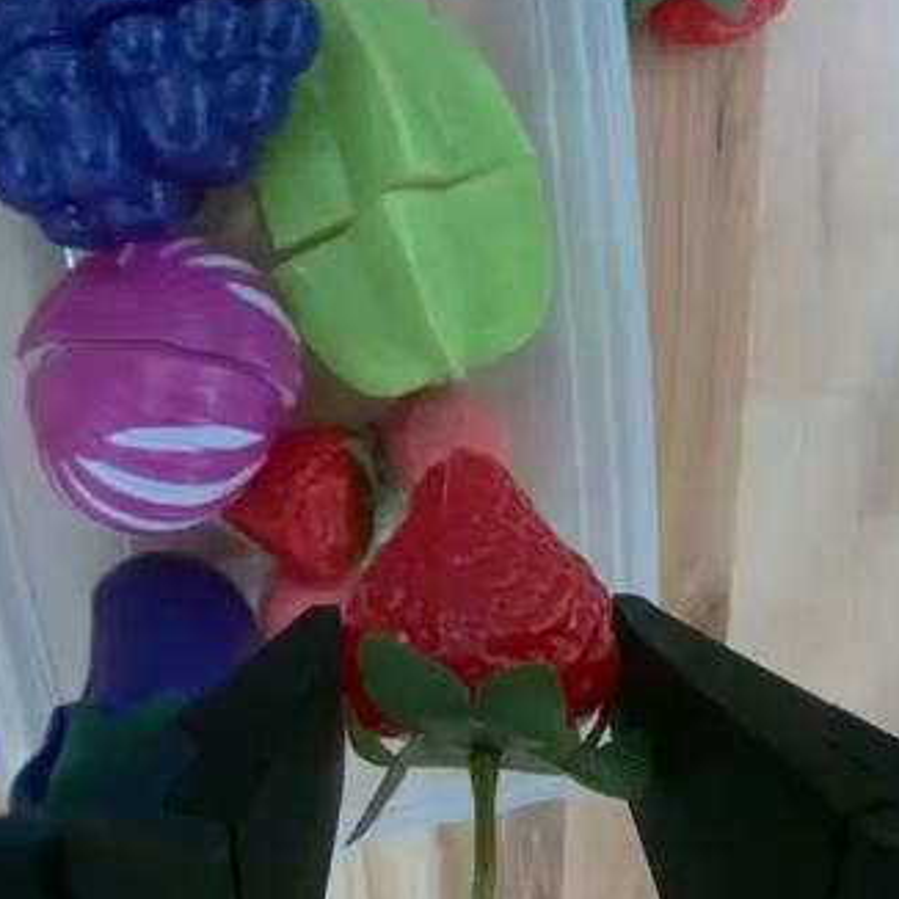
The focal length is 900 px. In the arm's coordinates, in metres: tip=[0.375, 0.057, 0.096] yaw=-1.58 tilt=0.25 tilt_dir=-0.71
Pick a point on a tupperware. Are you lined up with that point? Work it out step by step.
Tupperware: pixel (561, 381)
Going straight down, the gripper lands at: (472, 641)
Error right in the picture ~ 0.037 m
Error up in the picture ~ 0.028 m
Picture right, in the arm's axes = (cos(yaw), sin(yaw)) = (cos(-1.58), sin(-1.58)) = (-0.009, -1.000)
Picture up, in the arm's axes = (-sin(yaw), cos(yaw)) = (1.000, -0.009)
Move = error right * picture right + error up * picture up = 0.037 * (-0.009, -1.000) + 0.028 * (1.000, -0.009) = (0.028, -0.037) m
New position = tip + move = (0.375, 0.057) + (0.028, -0.037) = (0.403, 0.020) m
Length of the move = sqrt(0.028**2 + (-0.037)**2) = 0.046 m
Lined up (within 0.02 m)? 0.046 >= 0.02, so no
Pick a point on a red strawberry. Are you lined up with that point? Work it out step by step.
Red strawberry: pixel (304, 514)
Going straight down, the gripper lands at: (472, 641)
Error right in the picture ~ -0.016 m
Error up in the picture ~ 0.004 m
Picture right, in the arm's axes = (cos(yaw), sin(yaw)) = (cos(-1.58), sin(-1.58)) = (-0.009, -1.000)
Picture up, in the arm's axes = (-sin(yaw), cos(yaw)) = (1.000, -0.009)
Move = error right * picture right + error up * picture up = -0.016 * (-0.009, -1.000) + 0.004 * (1.000, -0.009) = (0.004, 0.016) m
New position = tip + move = (0.375, 0.057) + (0.004, 0.016) = (0.379, 0.073) m
Length of the move = sqrt(0.004**2 + 0.016**2) = 0.016 m
Lined up (within 0.02 m)? 0.016 < 0.02, so yes
